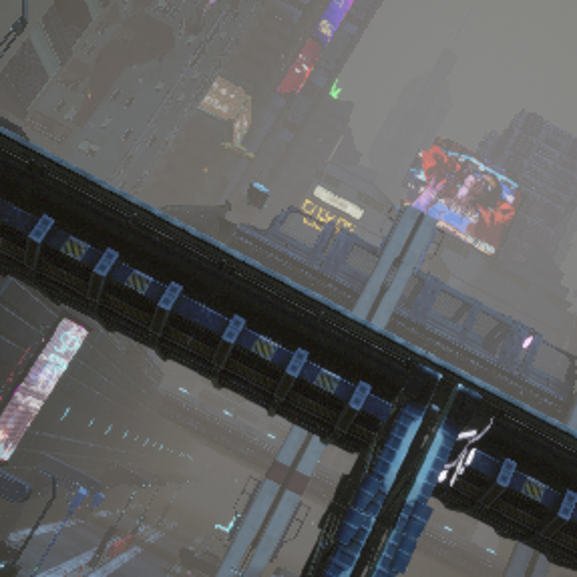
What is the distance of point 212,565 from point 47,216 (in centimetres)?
4164

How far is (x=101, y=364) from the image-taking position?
37.4m

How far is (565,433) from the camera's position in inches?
460

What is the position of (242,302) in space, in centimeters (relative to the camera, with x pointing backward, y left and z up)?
(-1223, 83, -32)

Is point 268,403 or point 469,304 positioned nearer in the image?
point 268,403

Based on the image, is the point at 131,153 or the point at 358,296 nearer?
the point at 358,296

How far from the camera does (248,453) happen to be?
196 feet

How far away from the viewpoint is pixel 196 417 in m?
60.4

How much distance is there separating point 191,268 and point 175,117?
62.4m

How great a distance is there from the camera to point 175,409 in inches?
2399

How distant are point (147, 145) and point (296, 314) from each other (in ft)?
203

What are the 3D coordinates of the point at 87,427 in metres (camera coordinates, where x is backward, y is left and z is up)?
(-41.81, 12.76, -9.09)

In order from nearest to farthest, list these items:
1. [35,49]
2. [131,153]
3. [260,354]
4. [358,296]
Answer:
[260,354] < [358,296] < [35,49] < [131,153]

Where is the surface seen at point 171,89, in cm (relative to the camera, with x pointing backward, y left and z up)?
(-6580, 1115, 1913)

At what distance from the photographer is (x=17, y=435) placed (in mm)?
30335

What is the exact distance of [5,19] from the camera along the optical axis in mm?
46466

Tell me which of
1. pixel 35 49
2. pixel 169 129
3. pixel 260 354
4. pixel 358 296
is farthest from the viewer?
pixel 169 129

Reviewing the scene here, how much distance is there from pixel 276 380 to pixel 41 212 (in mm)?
5560

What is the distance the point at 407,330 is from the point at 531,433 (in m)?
25.3

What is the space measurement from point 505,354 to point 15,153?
3132 centimetres

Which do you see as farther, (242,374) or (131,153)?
(131,153)

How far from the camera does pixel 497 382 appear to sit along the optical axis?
37.7 meters

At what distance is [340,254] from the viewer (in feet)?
128
